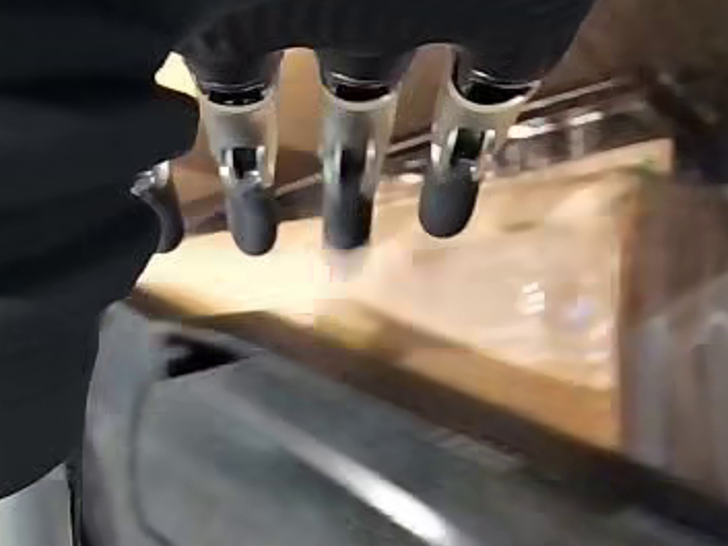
> Does the gap between the lens and the surface at 141,64 exceed 0.15 metres? Yes or no?
no
> Say which is nearer to the lens: the surface at 380,9 or the surface at 526,75. Answer in a sentence.
Comparing how far the surface at 380,9 and the surface at 526,75 are from the camera, the nearer is the surface at 380,9.
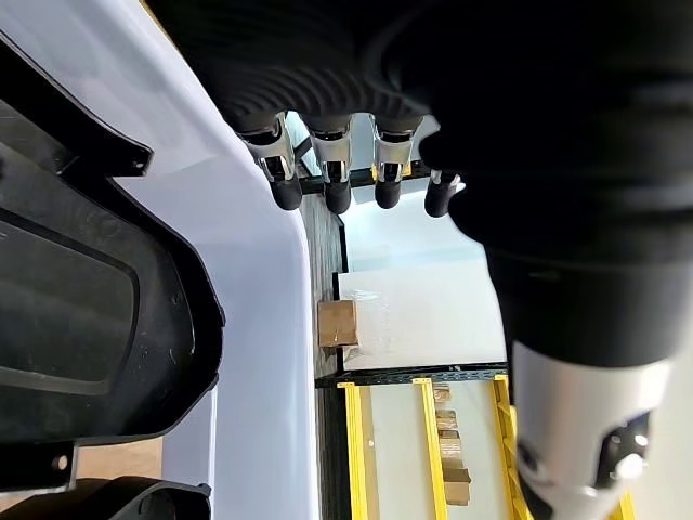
> Does the gap between the lens and the surface at 267,79 exceed 0.03 metres? Yes or no?
yes
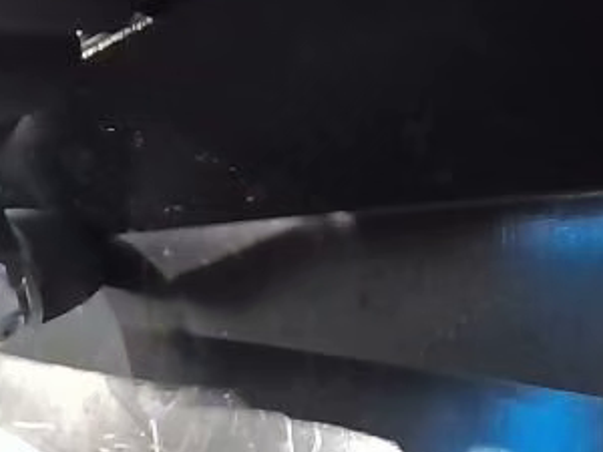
> Does the gap between the lens and the surface at 386,282 exceed 0.2 metres? Yes or no?
no
